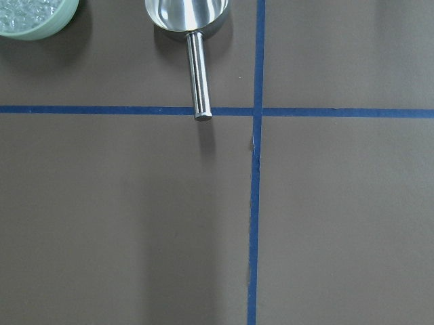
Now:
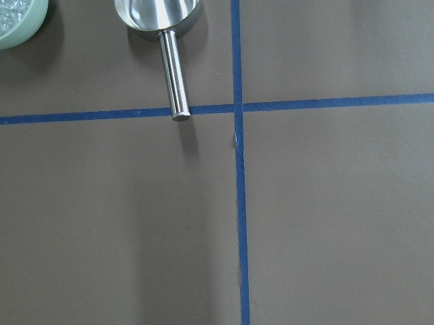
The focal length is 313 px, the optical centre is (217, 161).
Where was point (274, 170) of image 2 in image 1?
[289, 175]
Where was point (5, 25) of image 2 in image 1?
[38, 17]
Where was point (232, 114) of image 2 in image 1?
[252, 117]
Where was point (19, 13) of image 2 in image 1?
[51, 7]
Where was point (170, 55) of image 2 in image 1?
[196, 56]
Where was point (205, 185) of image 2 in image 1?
[220, 185]
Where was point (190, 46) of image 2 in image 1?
[214, 48]
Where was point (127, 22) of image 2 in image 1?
[156, 21]
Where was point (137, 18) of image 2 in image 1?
[166, 18]
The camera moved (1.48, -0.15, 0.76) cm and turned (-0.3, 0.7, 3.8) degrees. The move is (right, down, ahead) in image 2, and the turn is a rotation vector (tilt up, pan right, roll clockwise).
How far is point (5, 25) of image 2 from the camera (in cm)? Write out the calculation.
Match in image 1: (38, 17)
Lens distortion: small
Without the rotation = (38, 17) rotated by (0.3, -0.7, -3.8) degrees = (23, 26)
Disparity in x = 23 - 5 = 18 px
Pixels from centre = 23 - 217 = -194 px
Depth = (focal length * move right - pixels from centre * move ahead) / disparity = (313 * 1.48 - (-194) * 0.76) / 18 = (463.24 - (-147.44)) / 18 = 610.68 / 18 = 33.9 cm
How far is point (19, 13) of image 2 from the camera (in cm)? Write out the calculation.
Match in image 1: (51, 7)
Lens distortion: small
Without the rotation = (51, 7) rotated by (0.3, -0.7, -3.8) degrees = (36, 15)
Disparity in x = 36 - 19 = 17 px
Pixels from centre = 36 - 217 = -181 px
Depth = (focal length * move right - pixels from centre * move ahead) / disparity = (313 * 1.48 - (-181) * 0.76) / 17 = (463.24 - (-137.56)) / 17 = 600.8 / 17 = 35.3 cm
